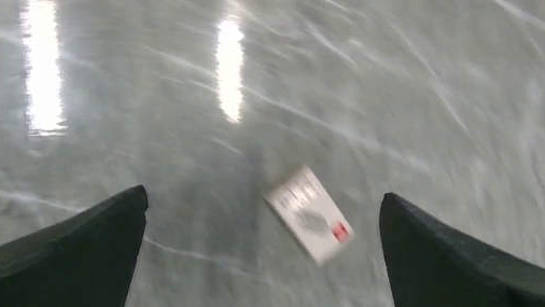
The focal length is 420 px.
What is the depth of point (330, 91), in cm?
26.4
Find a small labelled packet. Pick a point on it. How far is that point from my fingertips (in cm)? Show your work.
Where the fingertips would meet: pixel (261, 200), depth ~ 14.9 cm
Small labelled packet: pixel (303, 201), depth ~ 25.3 cm
Ahead = object depth - fingertip depth = 25.3 - 14.9 = 10.4 cm
Right of the fingertips ~ 2.1 cm
Down from the fingertips ~ 1.3 cm
Straight-line distance = sqrt(ahead**2 + right**2 + down**2) = sqrt(10.4**2 + 2.1**2 + 1.3**2) = 10.7 cm
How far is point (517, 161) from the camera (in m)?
0.31
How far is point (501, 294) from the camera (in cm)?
6.8
